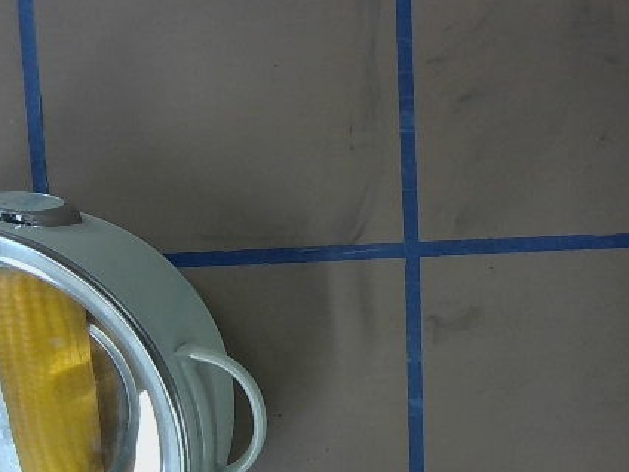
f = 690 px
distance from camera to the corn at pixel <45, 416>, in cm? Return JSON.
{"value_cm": 37.2}
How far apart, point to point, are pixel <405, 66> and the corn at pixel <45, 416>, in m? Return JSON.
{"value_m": 0.298}
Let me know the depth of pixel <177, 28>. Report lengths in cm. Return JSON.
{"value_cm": 44.6}
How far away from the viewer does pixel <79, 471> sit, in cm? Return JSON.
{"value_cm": 38.2}
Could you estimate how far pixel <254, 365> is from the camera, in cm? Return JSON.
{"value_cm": 45.9}
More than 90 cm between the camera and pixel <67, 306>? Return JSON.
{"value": false}
